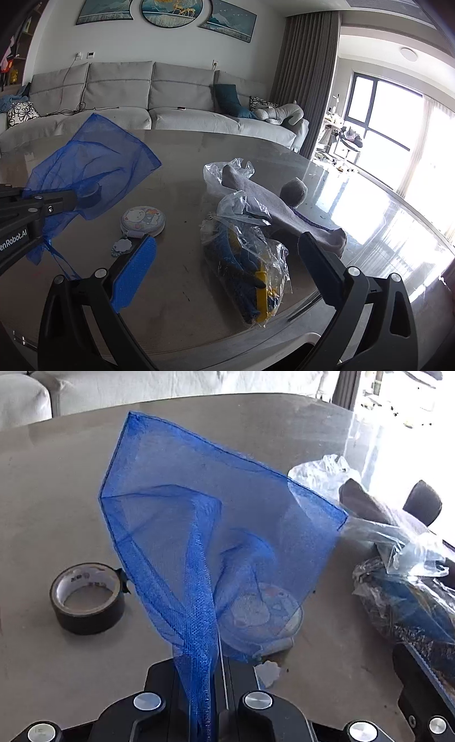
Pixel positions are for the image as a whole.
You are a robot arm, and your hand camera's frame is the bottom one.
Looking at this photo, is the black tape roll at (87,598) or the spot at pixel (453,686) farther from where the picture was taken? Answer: black tape roll at (87,598)
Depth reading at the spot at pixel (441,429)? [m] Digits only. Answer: 2.837
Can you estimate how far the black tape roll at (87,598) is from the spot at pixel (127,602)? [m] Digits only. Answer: 0.028
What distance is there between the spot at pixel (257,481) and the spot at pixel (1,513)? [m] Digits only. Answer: 0.274
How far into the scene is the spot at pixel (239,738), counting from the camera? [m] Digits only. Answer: 0.069
